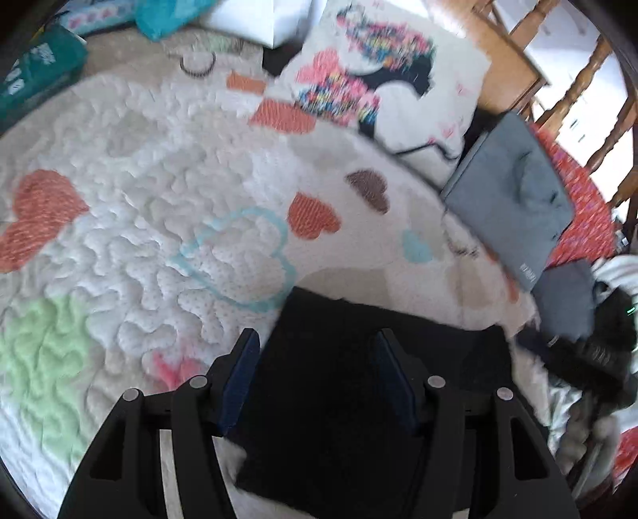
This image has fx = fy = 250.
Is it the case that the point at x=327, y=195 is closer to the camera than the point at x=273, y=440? No
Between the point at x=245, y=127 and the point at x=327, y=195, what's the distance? Between the point at x=245, y=127 and the point at x=327, y=195, the distance is 13.6 centimetres.
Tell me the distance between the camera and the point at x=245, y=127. The point at x=245, y=127 has a depth from the camera of 25.8 centimetres.
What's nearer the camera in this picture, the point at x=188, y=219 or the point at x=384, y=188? Comparing how far the point at x=188, y=219 and the point at x=384, y=188 are from the camera, the nearer is the point at x=188, y=219.
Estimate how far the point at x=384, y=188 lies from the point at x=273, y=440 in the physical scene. The vector from the point at x=273, y=440 to the point at x=384, y=188 has a length of 33.6 centimetres.
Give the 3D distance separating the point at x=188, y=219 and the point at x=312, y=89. In the real scene, the point at x=188, y=219 and the point at x=312, y=89 are separated by 29.9 centimetres, point to point.
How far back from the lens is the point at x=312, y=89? Measured from the camera, the point at x=312, y=89 is 31.3 centimetres away.
